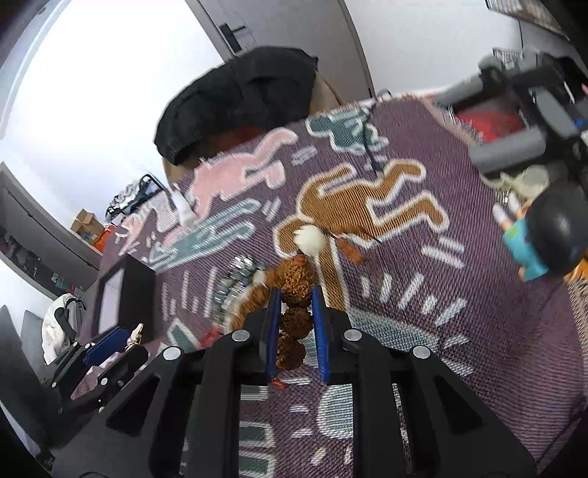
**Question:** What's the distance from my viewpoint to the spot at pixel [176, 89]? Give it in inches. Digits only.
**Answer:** 46.3

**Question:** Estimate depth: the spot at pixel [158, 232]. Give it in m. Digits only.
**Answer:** 0.377

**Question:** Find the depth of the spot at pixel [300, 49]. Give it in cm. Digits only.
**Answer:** 47.2

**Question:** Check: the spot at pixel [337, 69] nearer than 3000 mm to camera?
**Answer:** Yes

